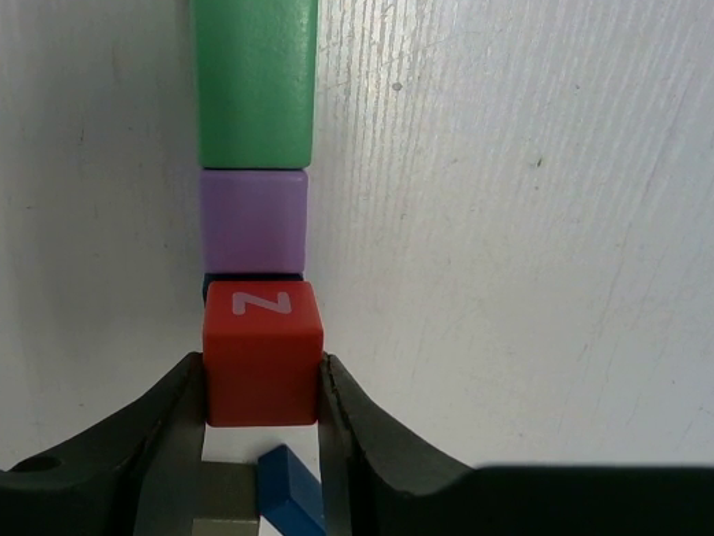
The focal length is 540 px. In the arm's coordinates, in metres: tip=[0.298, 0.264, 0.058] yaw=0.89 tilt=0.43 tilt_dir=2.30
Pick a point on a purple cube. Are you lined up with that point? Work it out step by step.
Purple cube: pixel (252, 221)
Spot straight below the gripper: (264, 365)
Offset right in the picture ≈ -0.003 m
Offset up in the picture ≈ 0.037 m
Picture right, in the arm's axes = (cos(yaw), sin(yaw)) = (cos(0.89), sin(0.89)) = (0.629, 0.777)
Picture up, in the arm's axes = (-sin(yaw), cos(yaw)) = (-0.777, 0.629)
Move = offset right * picture right + offset up * picture up = -0.003 * (0.629, 0.777) + 0.037 * (-0.777, 0.629) = (-0.031, 0.021) m
Target = tip + move = (0.298, 0.264) + (-0.031, 0.021) = (0.267, 0.285) m
Length of the move = sqrt((-0.031)^2 + 0.021^2) = 0.037 m
Lined up (within 0.02 m)? 0.037 >= 0.02, so no
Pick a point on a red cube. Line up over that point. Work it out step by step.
Red cube: pixel (262, 354)
Spot straight below the gripper: (264, 365)
Offset right in the picture ≈ -0.002 m
Offset up in the picture ≈ 0.012 m
Picture right, in the arm's axes = (cos(yaw), sin(yaw)) = (cos(0.89), sin(0.89)) = (0.629, 0.777)
Picture up, in the arm's axes = (-sin(yaw), cos(yaw)) = (-0.777, 0.629)
Move = offset right * picture right + offset up * picture up = -0.002 * (0.629, 0.777) + 0.012 * (-0.777, 0.629) = (-0.011, 0.006) m
Target = tip + move = (0.298, 0.264) + (-0.011, 0.006) = (0.287, 0.270) m
Length of the move = sqrt((-0.011)^2 + 0.006^2) = 0.013 m
Lined up before the move (within 0.02 m)? 0.013 < 0.02, so yes
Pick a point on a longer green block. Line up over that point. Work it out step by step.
Longer green block: pixel (256, 65)
Spot straight below the gripper: (264, 365)
Offset right in the picture ≈ -0.001 m
Offset up in the picture ≈ 0.076 m
Picture right, in the arm's axes = (cos(yaw), sin(yaw)) = (cos(0.89), sin(0.89)) = (0.629, 0.777)
Picture up, in the arm's axes = (-sin(yaw), cos(yaw)) = (-0.777, 0.629)
Move = offset right * picture right + offset up * picture up = -0.001 * (0.629, 0.777) + 0.076 * (-0.777, 0.629) = (-0.060, 0.047) m
Target = tip + move = (0.298, 0.264) + (-0.060, 0.047) = (0.238, 0.311) m
Length of the move = sqrt((-0.060)^2 + 0.047^2) = 0.076 m
Lined up before the move (within 0.02 m)? 0.076 >= 0.02, so no
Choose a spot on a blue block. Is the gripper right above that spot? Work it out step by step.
Blue block: pixel (289, 495)
Spot straight below the gripper: (264, 365)
Offset right in the picture ≈ 0.009 m
Offset up in the picture ≈ -0.073 m
Picture right, in the arm's axes = (cos(yaw), sin(yaw)) = (cos(0.89), sin(0.89)) = (0.629, 0.777)
Picture up, in the arm's axes = (-sin(yaw), cos(yaw)) = (-0.777, 0.629)
Move = offset right * picture right + offset up * picture up = 0.009 * (0.629, 0.777) + (-0.073) * (-0.777, 0.629) = (0.062, -0.039) m
Target = tip + move = (0.298, 0.264) + (0.062, -0.039) = (0.360, 0.225) m
Length of the move = sqrt(0.062^2 + (-0.039)^2) = 0.073 m
Lined up (within 0.02 m)? 0.073 >= 0.02, so no
